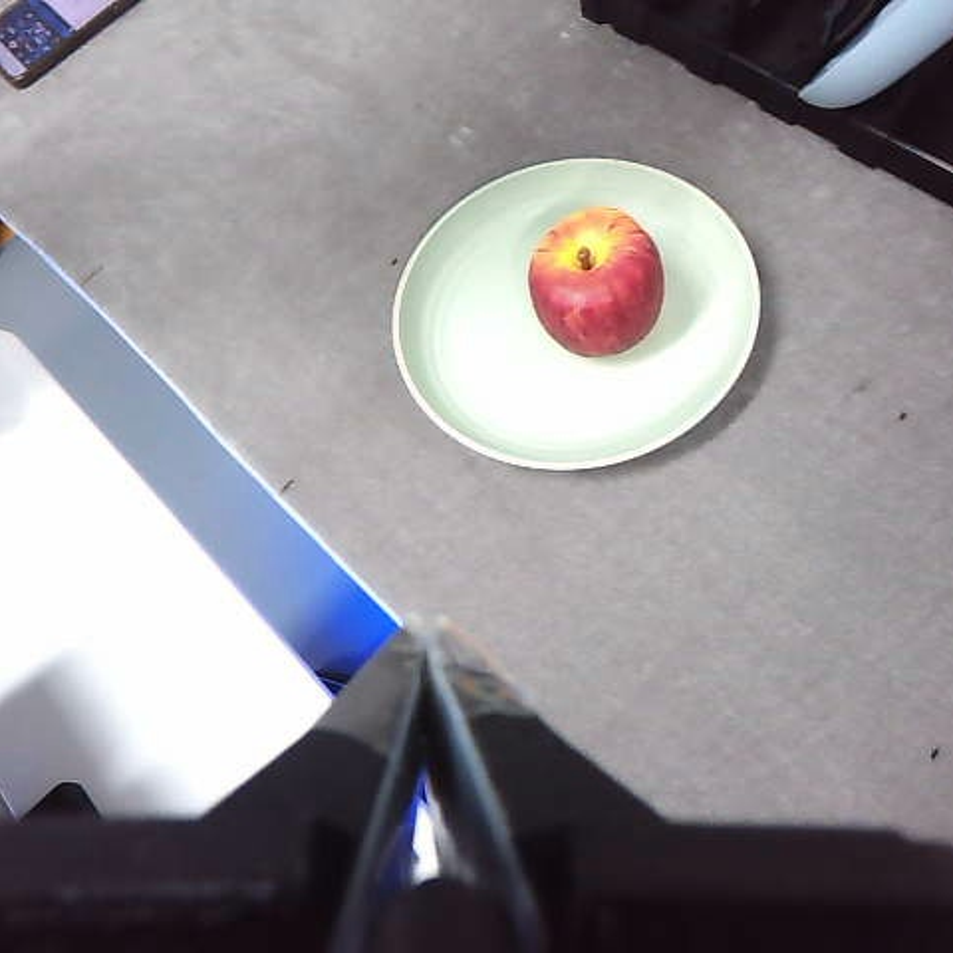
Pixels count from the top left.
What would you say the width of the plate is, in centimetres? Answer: 20.3 cm
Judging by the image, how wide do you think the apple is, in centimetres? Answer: 7.5 cm
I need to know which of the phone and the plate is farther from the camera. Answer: the phone
